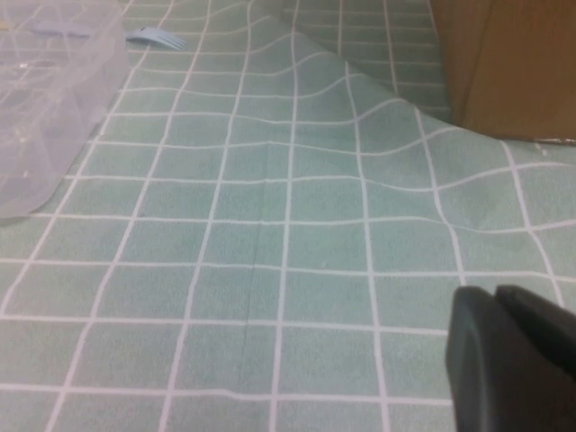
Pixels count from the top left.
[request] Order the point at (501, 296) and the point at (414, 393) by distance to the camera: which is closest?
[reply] point at (501, 296)
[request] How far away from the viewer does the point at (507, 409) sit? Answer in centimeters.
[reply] 6.7
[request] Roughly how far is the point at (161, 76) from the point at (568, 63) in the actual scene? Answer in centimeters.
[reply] 30.7
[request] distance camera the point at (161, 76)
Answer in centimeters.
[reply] 46.4
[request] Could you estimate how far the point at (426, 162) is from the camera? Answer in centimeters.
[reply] 35.7
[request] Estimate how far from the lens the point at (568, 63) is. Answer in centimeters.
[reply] 33.6
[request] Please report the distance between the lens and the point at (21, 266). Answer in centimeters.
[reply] 30.1
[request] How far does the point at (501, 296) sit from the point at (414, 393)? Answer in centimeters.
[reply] 14.5
